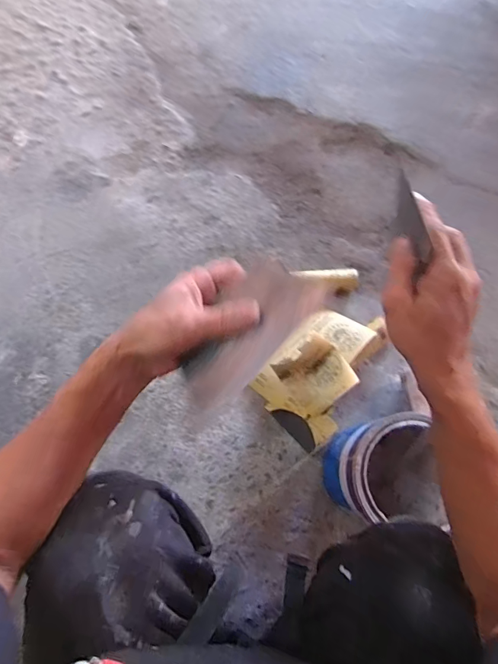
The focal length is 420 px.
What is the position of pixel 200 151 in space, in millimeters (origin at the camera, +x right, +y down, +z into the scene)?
(-110, -407, 949)

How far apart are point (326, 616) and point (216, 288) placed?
32.6 centimetres

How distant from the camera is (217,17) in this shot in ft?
3.348

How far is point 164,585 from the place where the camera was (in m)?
0.358

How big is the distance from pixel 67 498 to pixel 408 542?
29.7cm

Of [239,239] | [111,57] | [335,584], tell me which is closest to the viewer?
[335,584]

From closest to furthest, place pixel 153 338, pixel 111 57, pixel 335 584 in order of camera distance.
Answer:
pixel 153 338 → pixel 335 584 → pixel 111 57

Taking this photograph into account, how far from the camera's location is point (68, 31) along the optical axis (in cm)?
101.6

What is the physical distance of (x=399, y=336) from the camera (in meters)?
0.356

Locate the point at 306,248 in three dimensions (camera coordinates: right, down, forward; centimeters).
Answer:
(12.4, -17.9, 90.4)

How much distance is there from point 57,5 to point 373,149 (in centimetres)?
85.8

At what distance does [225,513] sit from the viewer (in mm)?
723

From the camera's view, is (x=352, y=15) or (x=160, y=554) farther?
(x=352, y=15)

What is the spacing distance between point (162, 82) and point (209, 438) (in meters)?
0.813

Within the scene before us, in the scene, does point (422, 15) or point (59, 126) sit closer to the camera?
point (59, 126)

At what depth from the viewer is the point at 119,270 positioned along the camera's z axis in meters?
0.850

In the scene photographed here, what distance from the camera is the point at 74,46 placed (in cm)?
100.3

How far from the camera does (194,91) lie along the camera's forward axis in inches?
38.49

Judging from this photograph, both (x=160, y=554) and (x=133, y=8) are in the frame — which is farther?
(x=133, y=8)

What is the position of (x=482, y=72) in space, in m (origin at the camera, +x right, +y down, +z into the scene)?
(0.544, -0.606, 0.980)

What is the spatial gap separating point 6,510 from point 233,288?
0.810ft

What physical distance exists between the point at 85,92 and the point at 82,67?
72 mm

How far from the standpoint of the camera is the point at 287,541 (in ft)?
2.321
